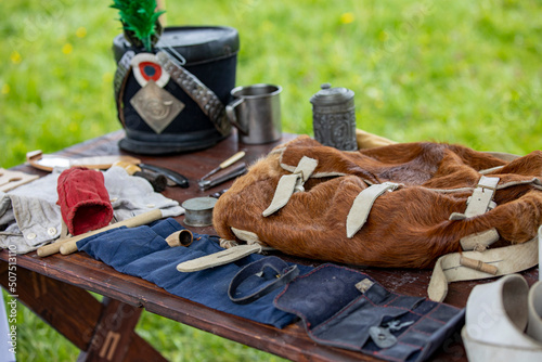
Pixel x=33, y=206 has a depth from the camera of 1.26 m.
The pewter mug at x=256, y=113 has a depth from the camera of 1.52 m.
Pixel x=165, y=60 has a depth from the camera of 1.44 m.
The small knife at x=222, y=178 has a depth from the camera of 1.38 m.
Pixel x=246, y=300 has a depth from the camera of 1.05 m.
Pixel x=26, y=255 has a depth from the camera of 1.22 m.
The distance separating the pewter mug at x=256, y=113 and pixel x=33, y=206 is roughly 0.43 m.
The distance from pixel x=26, y=255 to the small knife at x=222, y=178 is 0.32 m.
